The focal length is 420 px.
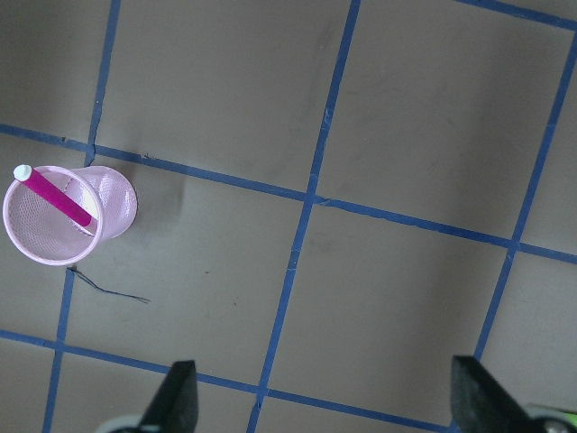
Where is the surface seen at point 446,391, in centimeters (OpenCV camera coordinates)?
(18.7, 20.9, 50.1)

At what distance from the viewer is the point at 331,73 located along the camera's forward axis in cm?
44.6

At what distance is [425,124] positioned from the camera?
454 millimetres

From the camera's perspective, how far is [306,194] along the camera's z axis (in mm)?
466

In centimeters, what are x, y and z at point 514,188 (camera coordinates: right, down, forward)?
(24.8, -3.2, 46.3)

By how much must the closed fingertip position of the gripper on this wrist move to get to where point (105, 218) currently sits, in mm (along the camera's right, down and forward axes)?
(-181, -56, 224)

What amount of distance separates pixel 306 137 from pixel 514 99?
22.7 centimetres

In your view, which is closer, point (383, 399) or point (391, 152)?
point (391, 152)

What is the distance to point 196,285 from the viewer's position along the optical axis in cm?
48.3

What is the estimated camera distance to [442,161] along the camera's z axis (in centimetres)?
46.0

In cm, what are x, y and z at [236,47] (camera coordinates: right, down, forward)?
(-5.7, -17.9, 44.3)

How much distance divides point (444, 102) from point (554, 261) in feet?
0.727

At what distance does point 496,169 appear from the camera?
0.461 metres

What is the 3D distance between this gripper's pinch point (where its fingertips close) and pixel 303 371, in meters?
0.361

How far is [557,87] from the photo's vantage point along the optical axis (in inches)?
17.59

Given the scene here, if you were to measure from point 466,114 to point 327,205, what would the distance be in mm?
178

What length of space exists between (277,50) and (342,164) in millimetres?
139

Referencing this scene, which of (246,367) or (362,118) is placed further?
(246,367)

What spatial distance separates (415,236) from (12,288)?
18.43 inches

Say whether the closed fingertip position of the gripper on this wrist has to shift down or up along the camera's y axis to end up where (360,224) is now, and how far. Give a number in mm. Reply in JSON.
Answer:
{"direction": "up", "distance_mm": 49}

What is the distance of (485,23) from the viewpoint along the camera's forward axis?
438 millimetres

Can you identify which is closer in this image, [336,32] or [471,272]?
[336,32]

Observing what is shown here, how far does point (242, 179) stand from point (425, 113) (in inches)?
8.28

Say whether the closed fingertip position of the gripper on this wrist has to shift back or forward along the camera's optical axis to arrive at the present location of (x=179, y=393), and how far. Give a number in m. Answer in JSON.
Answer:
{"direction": "back", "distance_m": 0.036}

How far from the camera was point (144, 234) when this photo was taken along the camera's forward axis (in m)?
0.475
